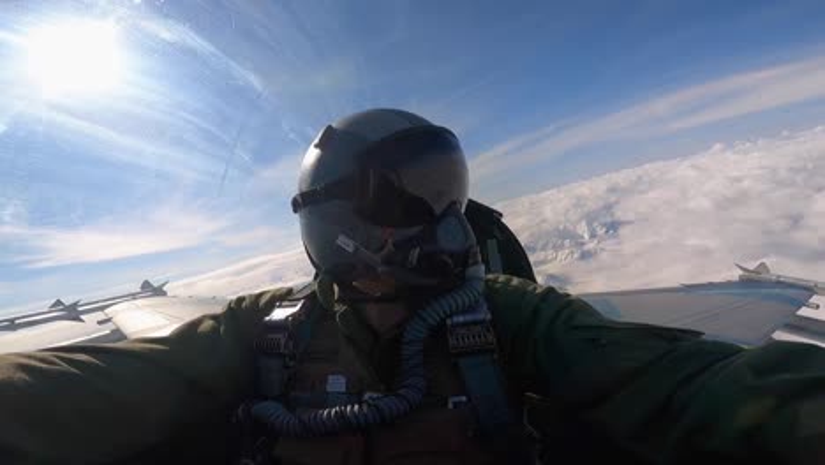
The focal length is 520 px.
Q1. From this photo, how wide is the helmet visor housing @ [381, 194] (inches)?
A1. about 7.6 in

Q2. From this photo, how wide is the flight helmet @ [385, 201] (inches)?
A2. about 11.4 in

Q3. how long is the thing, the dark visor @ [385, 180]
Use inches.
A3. about 10.3 in

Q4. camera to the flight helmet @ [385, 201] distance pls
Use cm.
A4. about 76.2 cm

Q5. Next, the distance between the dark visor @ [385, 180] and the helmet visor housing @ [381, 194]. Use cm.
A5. about 2.2 cm

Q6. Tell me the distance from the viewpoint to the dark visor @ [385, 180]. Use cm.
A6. about 76.6 cm

